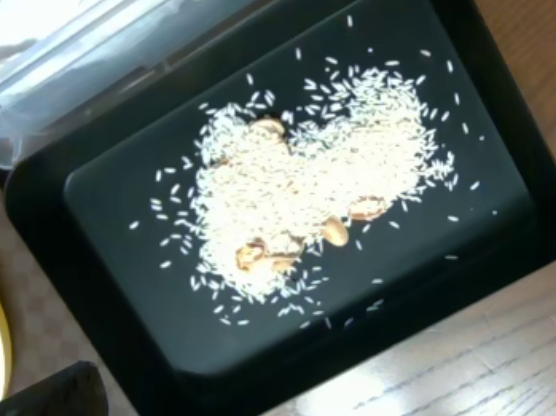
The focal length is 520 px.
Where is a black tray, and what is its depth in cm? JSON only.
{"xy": [204, 372], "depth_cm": 33.2}
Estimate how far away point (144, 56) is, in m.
0.289
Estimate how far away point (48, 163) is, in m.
0.295
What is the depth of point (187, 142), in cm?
30.8
